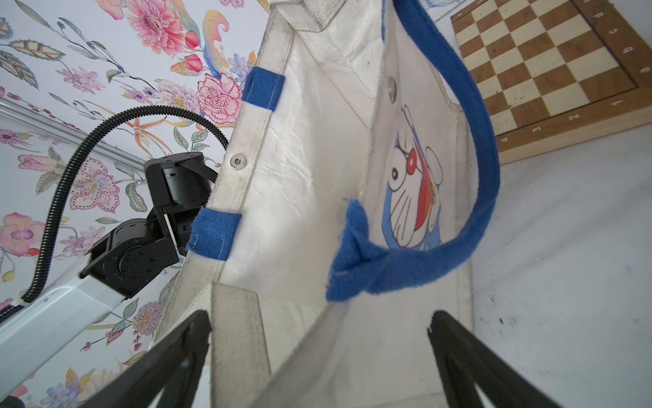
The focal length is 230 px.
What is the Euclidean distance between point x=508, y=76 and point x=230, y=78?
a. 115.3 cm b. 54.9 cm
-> b. 54.9 cm
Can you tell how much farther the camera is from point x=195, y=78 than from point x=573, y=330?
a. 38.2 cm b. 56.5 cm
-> a. 38.2 cm
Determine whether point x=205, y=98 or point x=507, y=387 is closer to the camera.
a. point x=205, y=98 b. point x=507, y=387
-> b. point x=507, y=387
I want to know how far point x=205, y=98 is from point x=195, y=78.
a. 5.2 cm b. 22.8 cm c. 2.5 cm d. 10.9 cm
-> a. 5.2 cm
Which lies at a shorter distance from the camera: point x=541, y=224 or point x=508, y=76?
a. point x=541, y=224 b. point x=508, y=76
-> a. point x=541, y=224
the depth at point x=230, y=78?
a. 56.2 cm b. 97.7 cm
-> a. 56.2 cm
